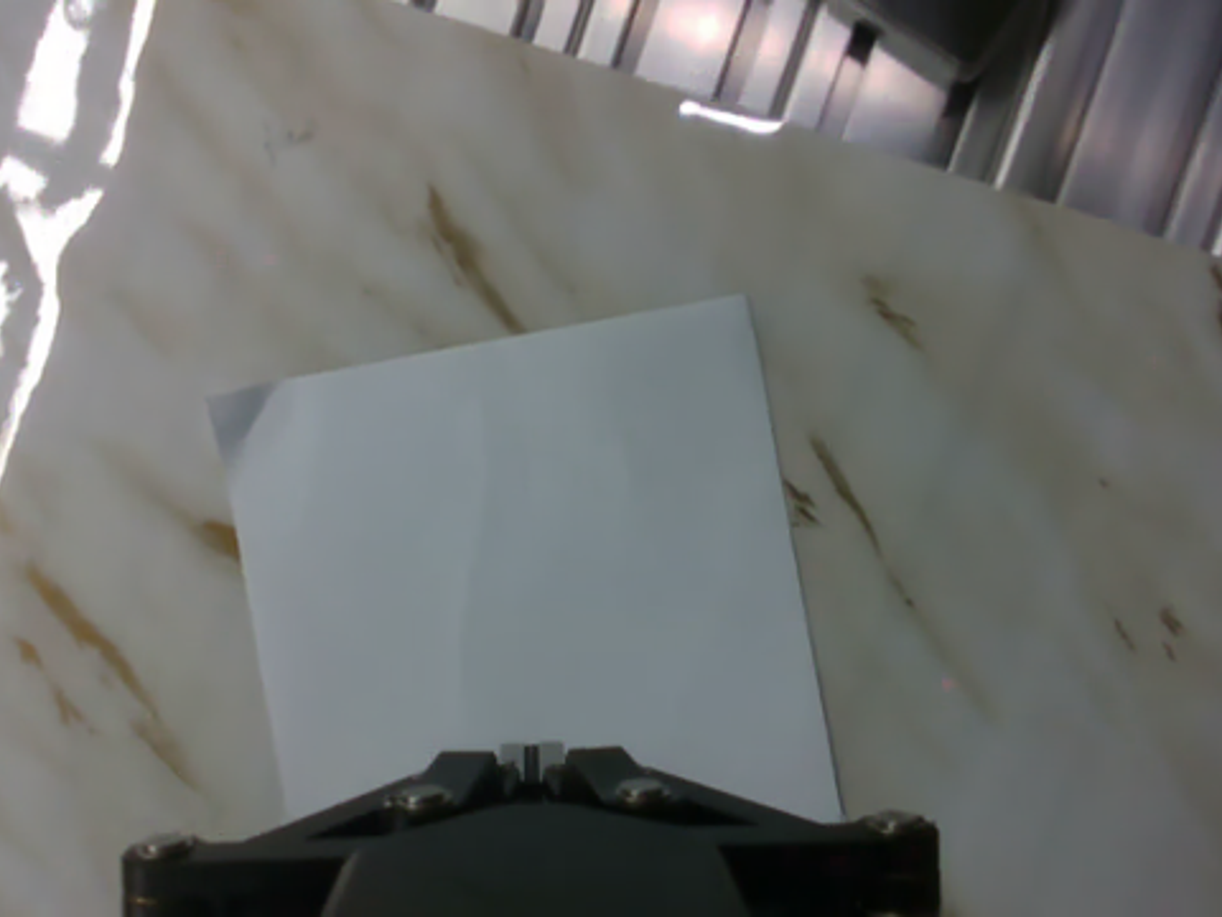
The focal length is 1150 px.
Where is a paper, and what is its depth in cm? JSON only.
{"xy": [512, 518], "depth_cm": 43.6}
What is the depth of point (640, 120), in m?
0.426
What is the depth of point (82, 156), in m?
0.447
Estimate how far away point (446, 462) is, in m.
0.437
